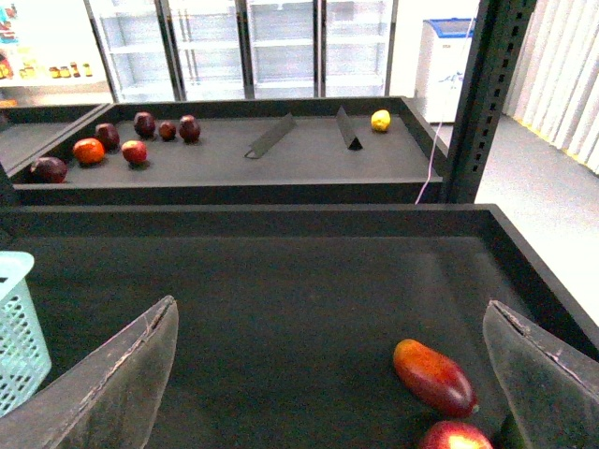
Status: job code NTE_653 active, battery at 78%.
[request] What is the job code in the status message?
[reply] NTE_653
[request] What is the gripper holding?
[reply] Nothing
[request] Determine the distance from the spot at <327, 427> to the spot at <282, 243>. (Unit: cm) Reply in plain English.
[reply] Straight-line distance, the spot at <327, 427> to the spot at <282, 243>: 41.5 centimeters.
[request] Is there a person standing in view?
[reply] No, there is no person in view.
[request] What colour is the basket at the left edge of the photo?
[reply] Pale mint green
